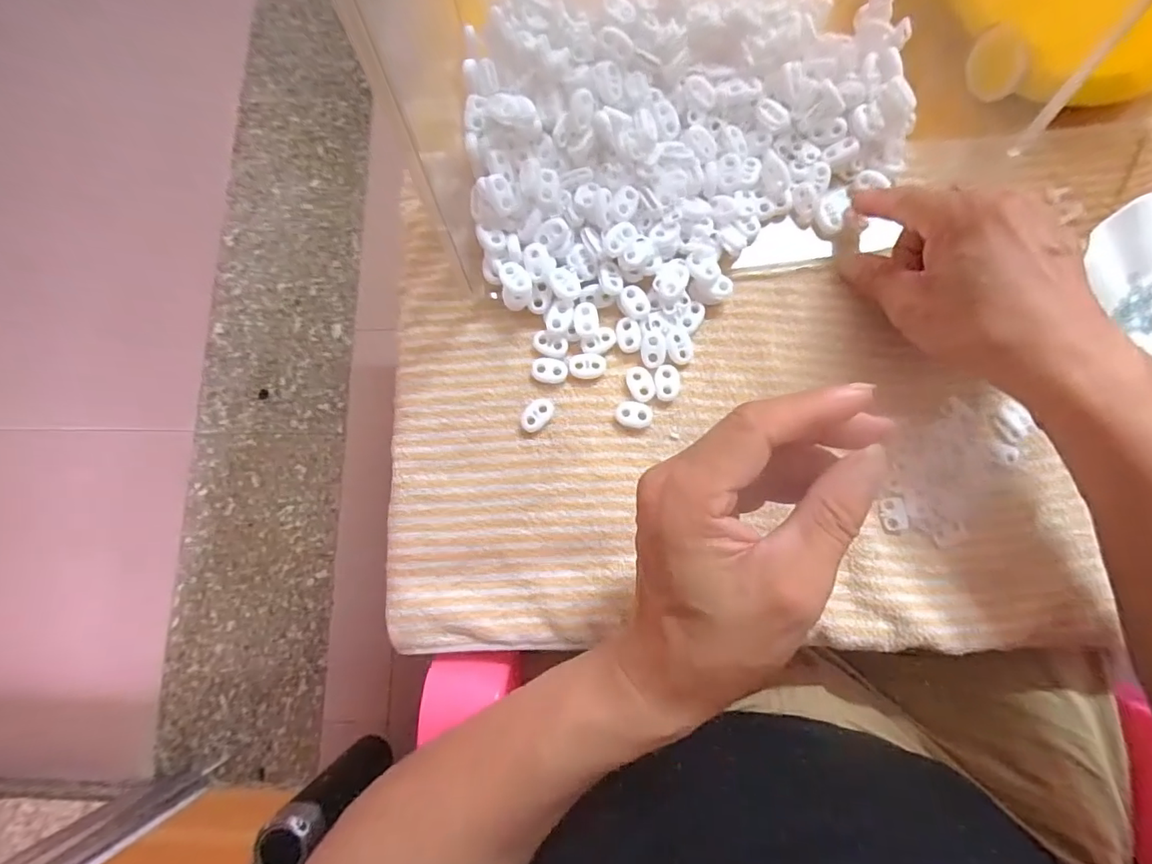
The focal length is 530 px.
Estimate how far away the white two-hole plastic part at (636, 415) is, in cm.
32.6
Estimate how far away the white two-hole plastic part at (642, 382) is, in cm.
32.8
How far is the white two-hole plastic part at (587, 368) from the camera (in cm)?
32.9
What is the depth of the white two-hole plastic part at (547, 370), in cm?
33.3
